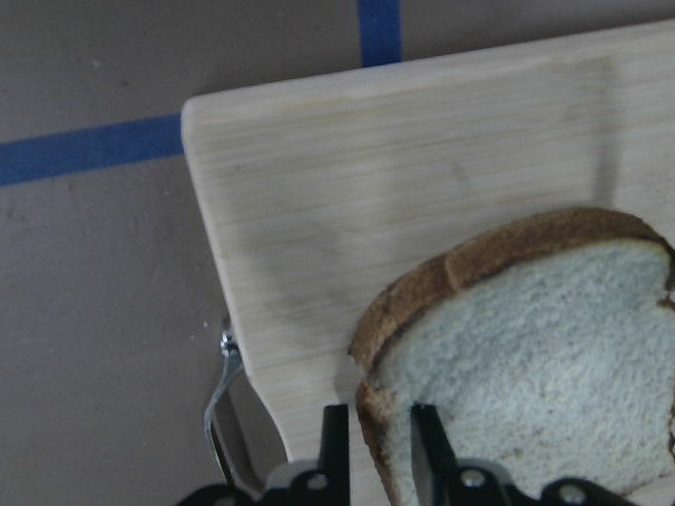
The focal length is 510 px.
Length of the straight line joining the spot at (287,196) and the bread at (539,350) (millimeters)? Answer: 84
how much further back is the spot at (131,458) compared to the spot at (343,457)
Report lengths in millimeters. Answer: 51
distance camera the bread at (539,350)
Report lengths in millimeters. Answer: 146
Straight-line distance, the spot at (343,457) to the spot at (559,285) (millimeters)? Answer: 71
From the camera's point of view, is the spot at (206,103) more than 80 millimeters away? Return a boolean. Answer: True
